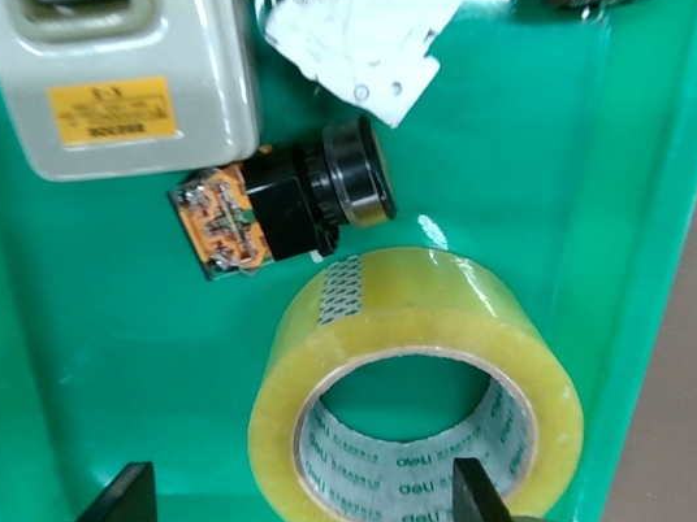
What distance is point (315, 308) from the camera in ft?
0.54

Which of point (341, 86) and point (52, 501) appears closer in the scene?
point (341, 86)

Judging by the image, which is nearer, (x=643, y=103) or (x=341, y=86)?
(x=341, y=86)

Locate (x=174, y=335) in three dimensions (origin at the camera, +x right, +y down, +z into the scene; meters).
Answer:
(-0.070, 0.030, 0.202)

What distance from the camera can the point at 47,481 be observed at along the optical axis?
0.728 feet

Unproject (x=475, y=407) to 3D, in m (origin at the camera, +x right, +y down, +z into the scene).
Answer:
(0.055, 0.063, 0.216)

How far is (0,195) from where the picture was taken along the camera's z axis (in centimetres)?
17.9

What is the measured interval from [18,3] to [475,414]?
0.673 ft

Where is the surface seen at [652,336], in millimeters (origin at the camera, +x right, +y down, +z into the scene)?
(103, 26, 171)

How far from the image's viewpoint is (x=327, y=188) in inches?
6.06

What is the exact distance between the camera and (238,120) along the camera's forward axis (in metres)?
0.13

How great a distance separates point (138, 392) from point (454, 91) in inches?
6.84

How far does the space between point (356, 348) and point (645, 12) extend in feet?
0.43

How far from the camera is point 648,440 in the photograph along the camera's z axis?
0.23 m

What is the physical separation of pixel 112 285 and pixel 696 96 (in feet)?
0.67

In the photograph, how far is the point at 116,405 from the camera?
0.21 meters

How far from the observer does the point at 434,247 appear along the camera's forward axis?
0.619ft

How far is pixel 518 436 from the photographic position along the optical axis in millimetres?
175

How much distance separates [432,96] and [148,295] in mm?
128

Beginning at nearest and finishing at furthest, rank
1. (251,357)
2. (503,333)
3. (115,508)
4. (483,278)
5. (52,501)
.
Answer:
(115,508)
(503,333)
(483,278)
(251,357)
(52,501)

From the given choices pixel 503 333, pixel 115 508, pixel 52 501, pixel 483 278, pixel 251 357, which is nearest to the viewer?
pixel 115 508

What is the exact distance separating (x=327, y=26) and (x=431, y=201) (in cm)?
7.4

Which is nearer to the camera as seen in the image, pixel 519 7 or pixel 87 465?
pixel 519 7
